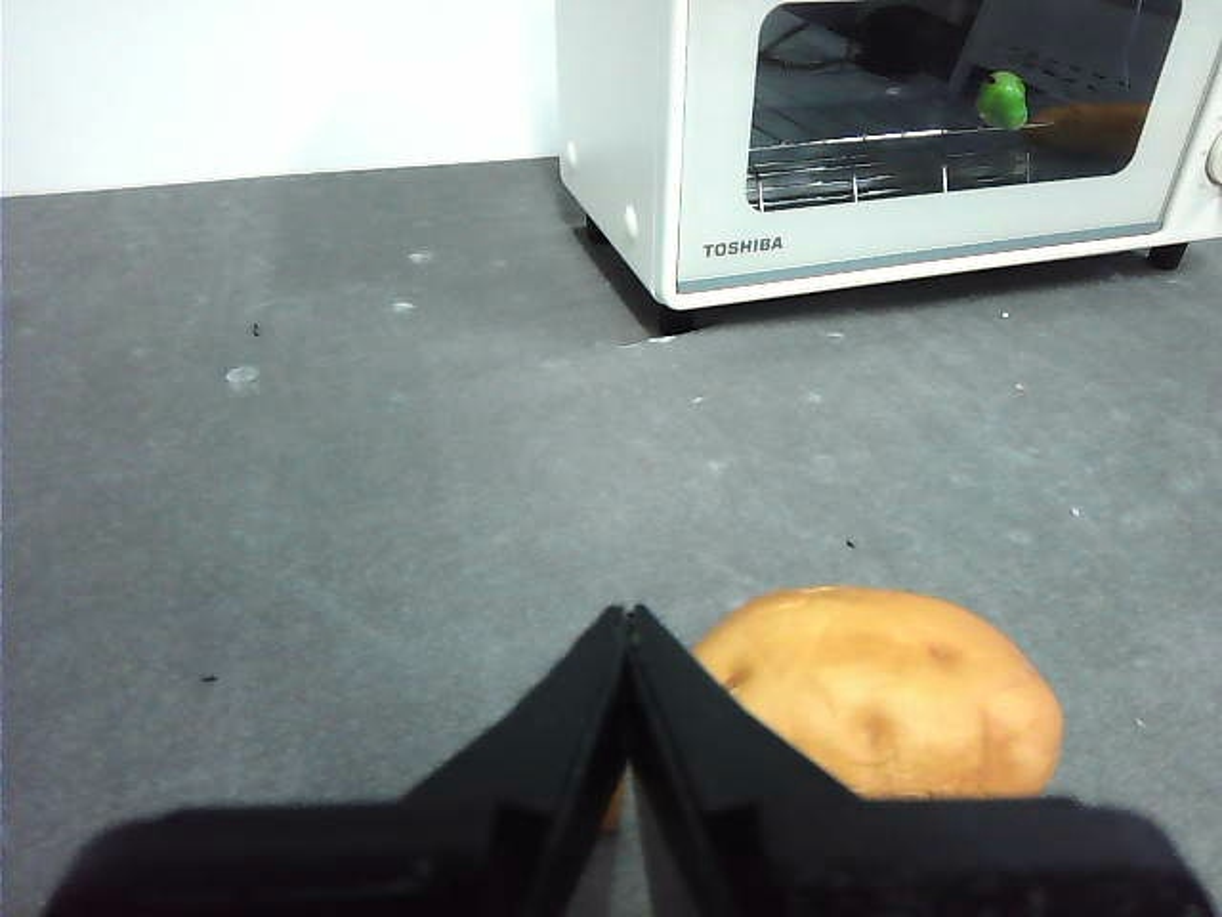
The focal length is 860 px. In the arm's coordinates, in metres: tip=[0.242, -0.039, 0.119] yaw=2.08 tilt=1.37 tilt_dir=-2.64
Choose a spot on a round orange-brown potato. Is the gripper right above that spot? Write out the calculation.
Round orange-brown potato: pixel (902, 692)
Spot straight below the gripper: below the picture
Gap right in the picture ≈ 0.058 m
Gap up in the picture ≈ 0.042 m
Picture right, in the arm's axes = (cos(yaw), sin(yaw)) = (cos(2.08), sin(2.08)) = (-0.487, 0.873)
Picture up, in the arm's axes = (-sin(yaw), cos(yaw)) = (-0.873, -0.487)
Move = gap right × picture right + gap up × picture up = 0.058 × (-0.487, 0.873) + 0.042 × (-0.873, -0.487) = (-0.065, 0.030) m
Goal = tip + move = (0.242, -0.039) + (-0.065, 0.030) = (0.177, -0.009) m
Distance to move = √((-0.065)² + 0.030²) = 0.072 m
Lined up (within 0.02 m)? 0.072 ≥ 0.02, so no
